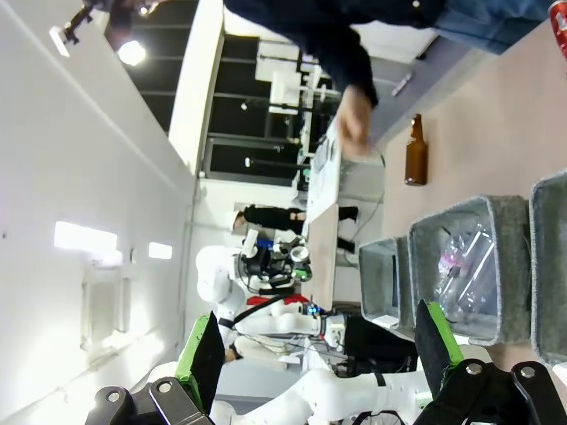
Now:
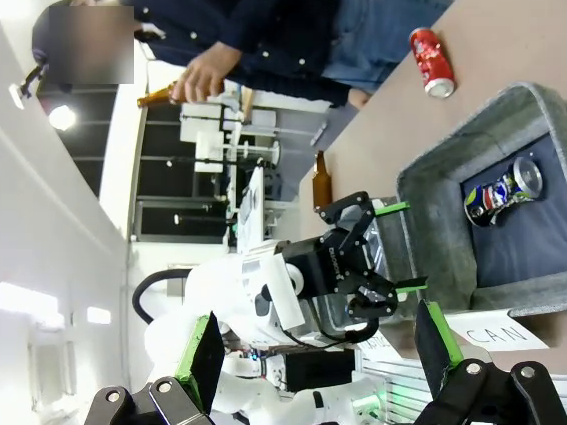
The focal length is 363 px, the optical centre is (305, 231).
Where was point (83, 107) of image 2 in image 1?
[154, 43]
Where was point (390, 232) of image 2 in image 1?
[508, 242]
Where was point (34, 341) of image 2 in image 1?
[89, 279]
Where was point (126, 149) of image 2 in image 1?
[199, 86]
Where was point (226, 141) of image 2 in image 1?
[303, 83]
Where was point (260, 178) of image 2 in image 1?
[339, 128]
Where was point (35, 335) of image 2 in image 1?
[91, 273]
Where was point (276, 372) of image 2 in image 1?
[335, 333]
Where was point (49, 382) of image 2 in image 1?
[101, 319]
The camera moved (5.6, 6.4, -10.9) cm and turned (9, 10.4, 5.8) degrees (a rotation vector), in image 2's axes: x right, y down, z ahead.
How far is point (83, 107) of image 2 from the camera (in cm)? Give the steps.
Match in image 1: (154, 43)
Lens distortion: too large to triangulate
Depth ≈ 467.1 cm
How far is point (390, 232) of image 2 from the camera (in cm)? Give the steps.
Match in image 1: (508, 242)
Lens distortion: too large to triangulate
Depth ≈ 59.7 cm
